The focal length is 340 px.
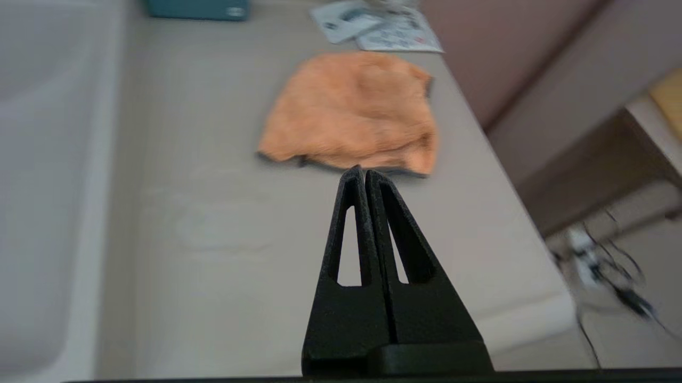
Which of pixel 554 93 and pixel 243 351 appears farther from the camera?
pixel 554 93

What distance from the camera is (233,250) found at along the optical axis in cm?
28.1

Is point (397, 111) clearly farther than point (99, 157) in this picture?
Yes

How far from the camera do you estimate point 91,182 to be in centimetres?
23.6

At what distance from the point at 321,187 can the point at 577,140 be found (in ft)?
1.652

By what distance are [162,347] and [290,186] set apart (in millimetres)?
160

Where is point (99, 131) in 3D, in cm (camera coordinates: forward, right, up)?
(25.7, -18.4, 4.7)

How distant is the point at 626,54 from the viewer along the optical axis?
50.5cm

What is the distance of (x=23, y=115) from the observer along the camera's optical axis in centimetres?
33.2

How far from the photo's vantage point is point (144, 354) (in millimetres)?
237

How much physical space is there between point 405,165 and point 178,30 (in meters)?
0.294

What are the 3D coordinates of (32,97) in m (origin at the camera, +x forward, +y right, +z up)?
(0.327, -0.299, 0.092)

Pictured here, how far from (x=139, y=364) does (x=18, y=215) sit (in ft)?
0.584

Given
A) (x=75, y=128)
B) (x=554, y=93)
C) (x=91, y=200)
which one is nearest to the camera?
(x=91, y=200)

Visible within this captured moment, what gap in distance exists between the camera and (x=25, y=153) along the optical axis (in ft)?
1.043

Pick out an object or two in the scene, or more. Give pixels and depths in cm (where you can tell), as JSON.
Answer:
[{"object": "counter", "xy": [212, 256], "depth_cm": 27.5}, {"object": "orange towel", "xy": [352, 114]}]

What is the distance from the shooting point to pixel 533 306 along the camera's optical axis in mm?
304

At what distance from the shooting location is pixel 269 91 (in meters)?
0.366
